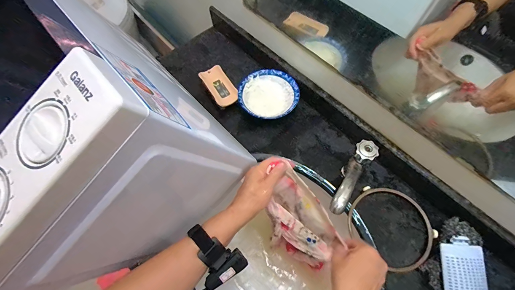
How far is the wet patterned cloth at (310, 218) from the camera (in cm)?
46.0
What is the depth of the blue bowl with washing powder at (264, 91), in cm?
62.3
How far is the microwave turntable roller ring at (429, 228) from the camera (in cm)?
49.3
